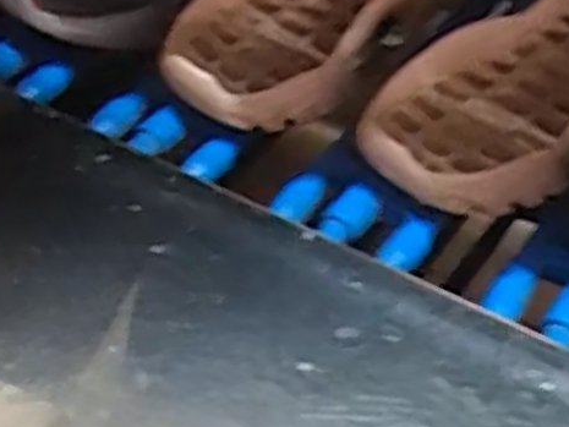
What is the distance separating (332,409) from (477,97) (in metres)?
0.259

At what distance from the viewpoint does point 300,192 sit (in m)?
0.590

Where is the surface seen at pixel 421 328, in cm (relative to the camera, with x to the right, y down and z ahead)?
(6.7, 5.6, 47.1)

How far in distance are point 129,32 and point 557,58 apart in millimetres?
288

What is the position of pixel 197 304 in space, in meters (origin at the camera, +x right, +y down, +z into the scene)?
(-0.043, 0.046, 0.485)

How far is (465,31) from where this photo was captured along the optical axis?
0.620 metres

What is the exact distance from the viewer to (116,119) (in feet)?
2.068

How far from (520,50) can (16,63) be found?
0.348 metres

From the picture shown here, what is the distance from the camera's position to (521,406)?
0.434m

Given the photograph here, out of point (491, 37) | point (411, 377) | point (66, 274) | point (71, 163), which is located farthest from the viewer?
point (491, 37)

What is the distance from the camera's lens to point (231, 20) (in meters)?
0.661

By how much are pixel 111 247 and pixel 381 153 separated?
158 millimetres

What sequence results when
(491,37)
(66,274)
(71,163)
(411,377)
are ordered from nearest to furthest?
1. (411,377)
2. (66,274)
3. (71,163)
4. (491,37)

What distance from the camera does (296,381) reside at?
44.8 centimetres

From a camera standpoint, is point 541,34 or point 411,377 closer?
point 411,377

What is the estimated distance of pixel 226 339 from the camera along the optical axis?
1.527 ft

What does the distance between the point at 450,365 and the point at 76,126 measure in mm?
274

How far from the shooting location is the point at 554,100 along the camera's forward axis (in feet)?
2.023

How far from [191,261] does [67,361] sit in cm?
8.2

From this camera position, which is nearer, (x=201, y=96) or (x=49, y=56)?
(x=201, y=96)

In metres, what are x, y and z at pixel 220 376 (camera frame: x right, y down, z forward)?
(-0.030, 0.076, 0.449)

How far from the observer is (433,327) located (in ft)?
1.546
